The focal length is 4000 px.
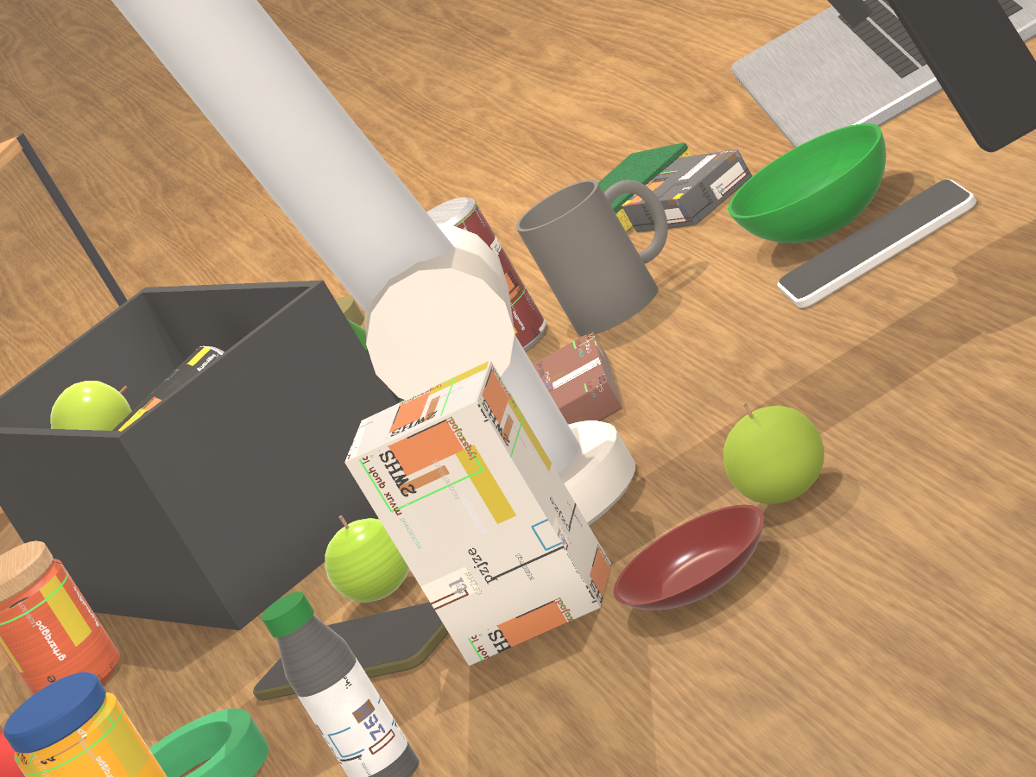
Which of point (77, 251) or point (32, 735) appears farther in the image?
point (77, 251)

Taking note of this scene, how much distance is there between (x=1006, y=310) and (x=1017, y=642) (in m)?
0.494

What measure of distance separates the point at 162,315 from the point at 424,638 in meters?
0.598

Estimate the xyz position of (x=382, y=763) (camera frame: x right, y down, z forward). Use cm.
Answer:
(-8.3, 23.2, 247.2)

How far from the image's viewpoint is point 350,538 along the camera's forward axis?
2766 mm

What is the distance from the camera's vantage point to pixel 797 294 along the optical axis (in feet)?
9.417

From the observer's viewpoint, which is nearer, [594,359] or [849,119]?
[594,359]

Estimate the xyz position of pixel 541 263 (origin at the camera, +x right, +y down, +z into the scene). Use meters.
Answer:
(0.018, -0.095, 3.050)

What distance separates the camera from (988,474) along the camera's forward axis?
2.426m

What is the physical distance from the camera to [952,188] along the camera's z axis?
2898mm

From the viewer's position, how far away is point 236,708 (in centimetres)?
267.5

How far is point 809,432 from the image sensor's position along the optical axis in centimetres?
253.5

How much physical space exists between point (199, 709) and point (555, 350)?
0.458 m

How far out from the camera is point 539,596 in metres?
2.564

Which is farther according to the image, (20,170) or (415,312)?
(20,170)

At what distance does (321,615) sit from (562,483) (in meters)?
0.298

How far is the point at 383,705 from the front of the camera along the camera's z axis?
8.134 ft
